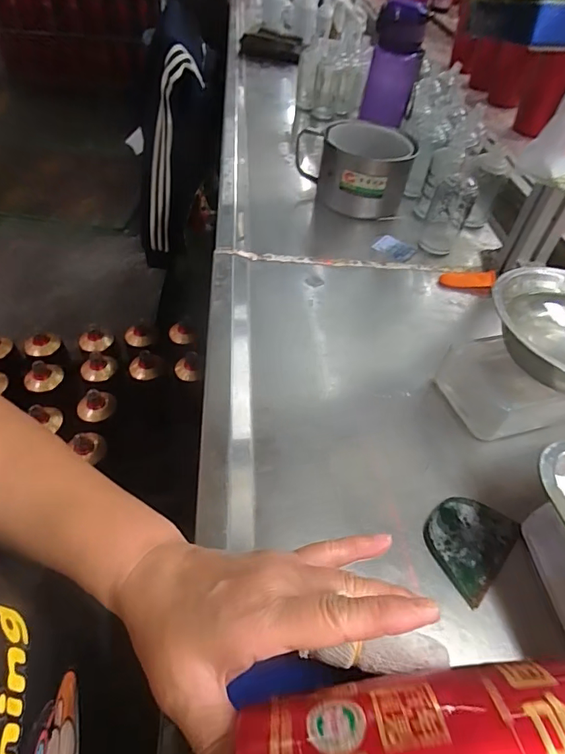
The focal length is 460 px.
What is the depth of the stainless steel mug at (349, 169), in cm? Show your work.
Edges: (295, 152), (418, 152)
Actual span ≈ 18.2 cm
Span in the image = 418 − 295 = 123 px
Distance from the camera = focal length × actual span ÷ span in the image = 460 × 18.2 ÷ 123 = 68.1 cm
